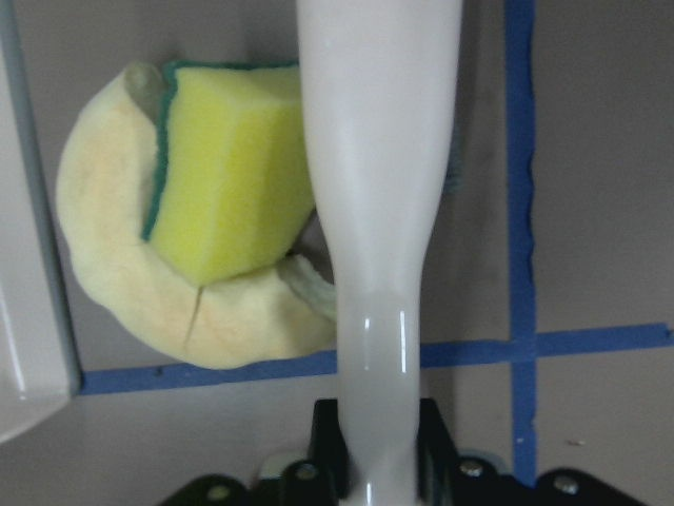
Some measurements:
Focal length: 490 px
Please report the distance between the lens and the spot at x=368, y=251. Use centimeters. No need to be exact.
13 cm
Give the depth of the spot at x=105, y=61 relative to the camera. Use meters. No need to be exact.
0.16 m
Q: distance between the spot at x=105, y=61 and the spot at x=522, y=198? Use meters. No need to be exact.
0.15 m
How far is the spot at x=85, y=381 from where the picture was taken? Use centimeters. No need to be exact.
19 cm
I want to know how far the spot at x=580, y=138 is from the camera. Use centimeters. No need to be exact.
17 cm
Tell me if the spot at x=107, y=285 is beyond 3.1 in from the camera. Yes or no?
yes
